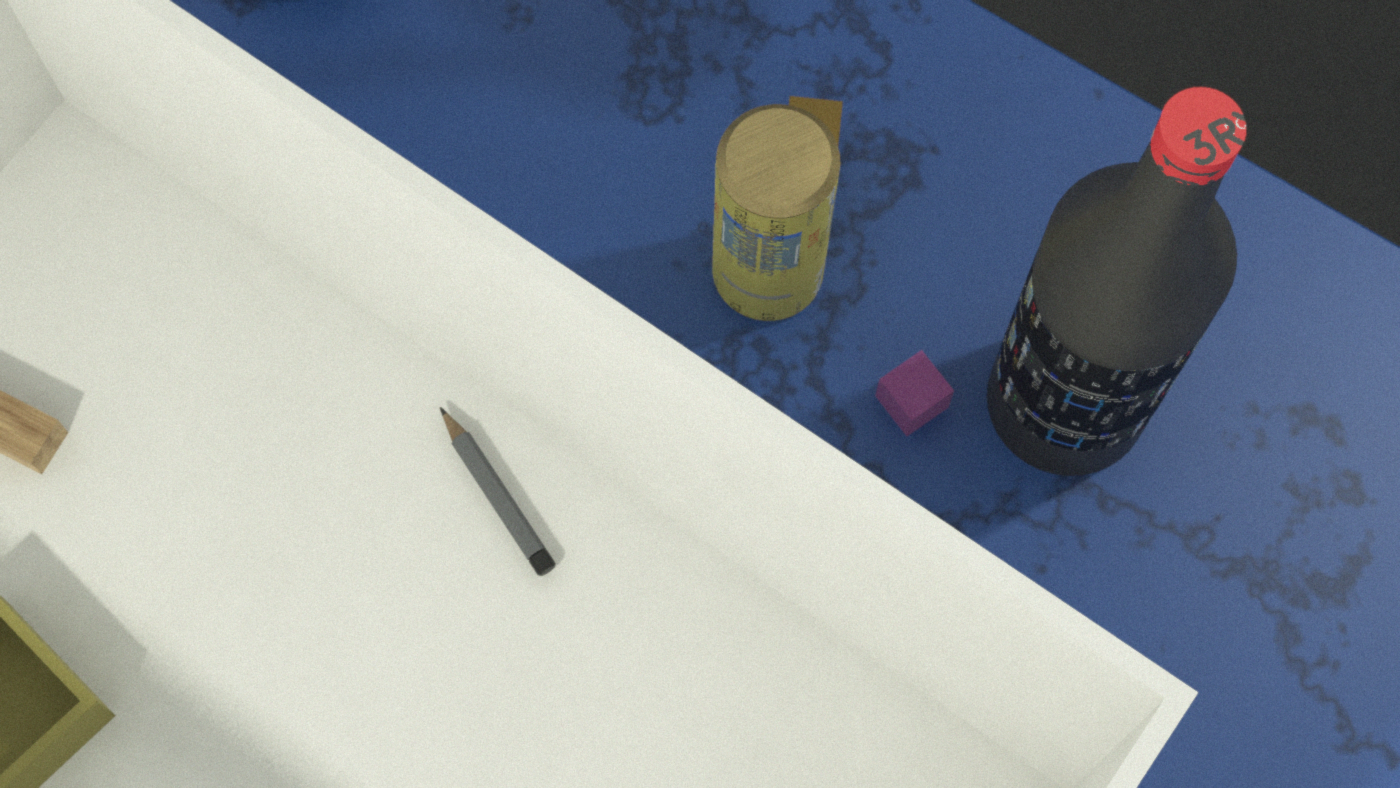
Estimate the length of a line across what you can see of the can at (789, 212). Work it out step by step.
True size ≈ 5.2 cm
Edges: (714, 210), (832, 214)
Size in pixels = √((832 - 714)² + (214 - 210)²) = 118 px
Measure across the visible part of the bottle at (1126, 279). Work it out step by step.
True size ≈ 7.3 cm
Edges: (1046, 230), (1206, 328)
Size in pixels = √((1206 - 1046)² + (328 - 230)²) = 188 px
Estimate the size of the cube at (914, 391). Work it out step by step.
True size ≈ 3.0 cm
Edges: (888, 412), (939, 373)
Size in pixels = √((939 - 888)² + (412 - 373)²) = 64 px
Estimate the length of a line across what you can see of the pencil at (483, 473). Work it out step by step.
True size ≈ 9.5 cm
Edges: (440, 407), (548, 572)
Size in pixels = √((548 - 440)² + (572 - 407)²) = 197 px
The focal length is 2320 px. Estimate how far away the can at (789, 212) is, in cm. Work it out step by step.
Depth = focal length × true size / size in pixels = 2320 × 5.2 / 118 = 102.2 cm
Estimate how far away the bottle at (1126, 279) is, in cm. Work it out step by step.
Depth = focal length × true size / size in pixels = 2320 × 7.3 / 188 = 90.1 cm
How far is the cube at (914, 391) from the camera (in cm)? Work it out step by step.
Depth = focal length × true size / size in pixels = 2320 × 3.0 / 64 = 108.8 cm
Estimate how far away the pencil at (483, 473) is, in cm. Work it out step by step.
Depth = focal length × true size / size in pixels = 2320 × 9.5 / 197 = 111.9 cm
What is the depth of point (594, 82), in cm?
114.4
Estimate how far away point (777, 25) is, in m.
1.154
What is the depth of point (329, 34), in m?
1.151
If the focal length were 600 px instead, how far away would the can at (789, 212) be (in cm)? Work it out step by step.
Depth = focal length × true size / size in pixels = 600 × 5.2 / 118 = 26.4 cm
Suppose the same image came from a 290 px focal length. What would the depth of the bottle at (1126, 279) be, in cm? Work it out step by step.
Depth = focal length × true size / size in pixels = 290 × 7.3 / 188 = 11.3 cm
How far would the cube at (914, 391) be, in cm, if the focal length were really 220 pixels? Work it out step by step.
Depth = focal length × true size / size in pixels = 220 × 3.0 / 64 = 10.3 cm
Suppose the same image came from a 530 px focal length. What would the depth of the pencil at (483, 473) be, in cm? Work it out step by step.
Depth = focal length × true size / size in pixels = 530 × 9.5 / 197 = 25.6 cm
